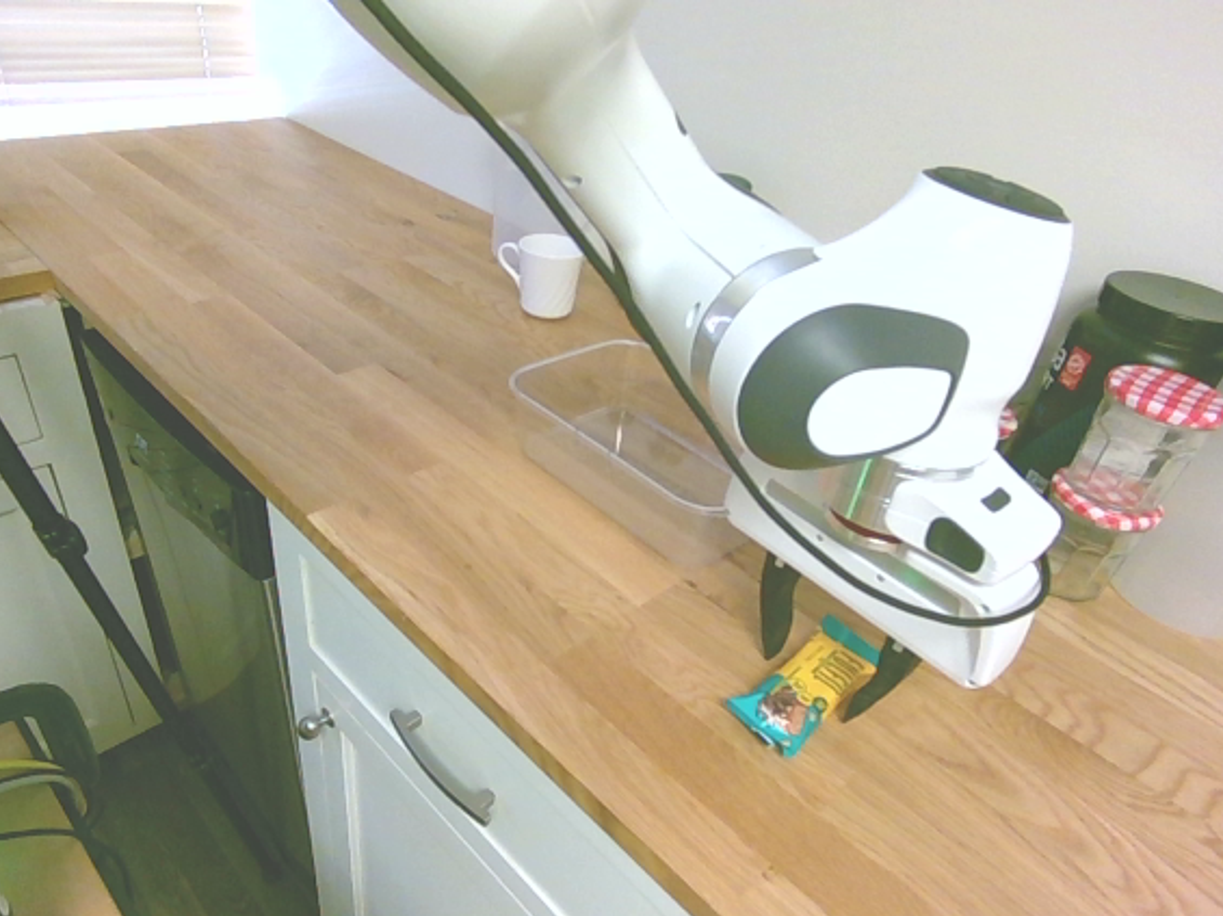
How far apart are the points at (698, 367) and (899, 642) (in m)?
0.23
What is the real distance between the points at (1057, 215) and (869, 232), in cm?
7.7
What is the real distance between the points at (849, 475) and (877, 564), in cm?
7.2
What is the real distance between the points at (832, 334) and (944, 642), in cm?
21.8
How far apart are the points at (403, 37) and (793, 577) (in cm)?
42.2
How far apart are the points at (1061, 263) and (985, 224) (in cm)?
4.4
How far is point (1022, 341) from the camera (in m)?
0.39
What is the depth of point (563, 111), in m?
0.35
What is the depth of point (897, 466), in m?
0.43
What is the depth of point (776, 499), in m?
0.54
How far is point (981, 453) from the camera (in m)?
0.43
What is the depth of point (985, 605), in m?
0.44
